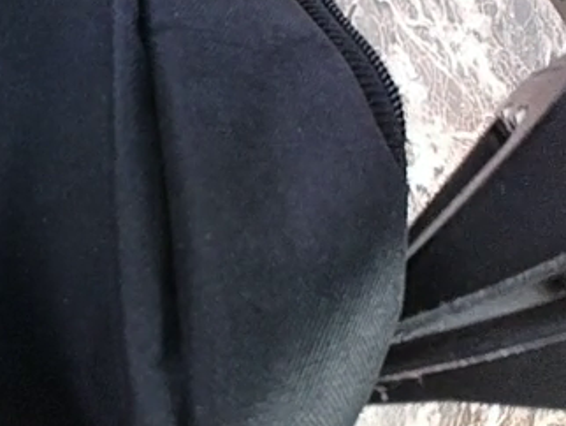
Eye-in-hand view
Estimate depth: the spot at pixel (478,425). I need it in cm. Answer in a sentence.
The spot at pixel (478,425) appears at a camera distance of 23.2 cm.
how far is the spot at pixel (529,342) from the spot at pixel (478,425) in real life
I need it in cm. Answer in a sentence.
The spot at pixel (478,425) and the spot at pixel (529,342) are 16.9 cm apart.
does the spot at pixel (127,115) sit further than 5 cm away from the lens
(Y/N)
Y
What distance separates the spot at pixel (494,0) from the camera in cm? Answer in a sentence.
Relative to the camera, the spot at pixel (494,0) sits at a depth of 29.7 cm.
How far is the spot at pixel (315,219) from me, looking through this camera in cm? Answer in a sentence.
Looking through the camera, the spot at pixel (315,219) is about 7.1 cm away.
